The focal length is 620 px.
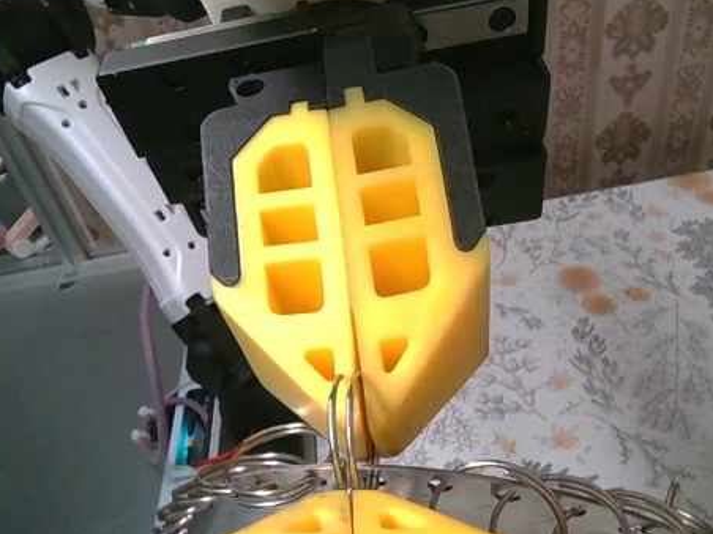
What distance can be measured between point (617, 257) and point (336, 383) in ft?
1.950

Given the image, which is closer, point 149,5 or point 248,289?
point 248,289

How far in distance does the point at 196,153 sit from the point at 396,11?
5.9cm

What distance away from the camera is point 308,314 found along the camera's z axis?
0.107 m

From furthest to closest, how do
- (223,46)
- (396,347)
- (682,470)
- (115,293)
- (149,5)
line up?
(115,293), (682,470), (149,5), (223,46), (396,347)

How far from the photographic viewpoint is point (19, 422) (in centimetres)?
57.7

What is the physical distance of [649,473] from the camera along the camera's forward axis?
1.456ft

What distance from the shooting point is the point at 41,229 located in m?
0.825

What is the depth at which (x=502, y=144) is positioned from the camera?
6.26 inches

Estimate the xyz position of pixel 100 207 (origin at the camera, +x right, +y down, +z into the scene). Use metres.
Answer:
(-0.183, -0.043, 0.436)

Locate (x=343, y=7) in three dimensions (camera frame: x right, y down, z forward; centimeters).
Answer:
(-0.3, -5.8, 13.9)

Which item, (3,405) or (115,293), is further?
(115,293)

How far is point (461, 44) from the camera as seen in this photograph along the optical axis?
5.71 inches

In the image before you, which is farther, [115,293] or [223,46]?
[115,293]

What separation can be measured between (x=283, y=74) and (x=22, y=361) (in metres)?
0.637

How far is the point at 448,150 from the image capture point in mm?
114

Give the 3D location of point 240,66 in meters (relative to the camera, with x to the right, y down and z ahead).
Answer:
(-0.025, -0.044, 0.135)

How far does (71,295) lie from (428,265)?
0.711 m

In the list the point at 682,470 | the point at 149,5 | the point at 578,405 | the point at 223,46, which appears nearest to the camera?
the point at 223,46

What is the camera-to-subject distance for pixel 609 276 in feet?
2.007

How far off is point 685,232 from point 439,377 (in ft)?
2.069

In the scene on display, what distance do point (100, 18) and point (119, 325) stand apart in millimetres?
318

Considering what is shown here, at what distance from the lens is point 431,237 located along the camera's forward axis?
10.9 cm
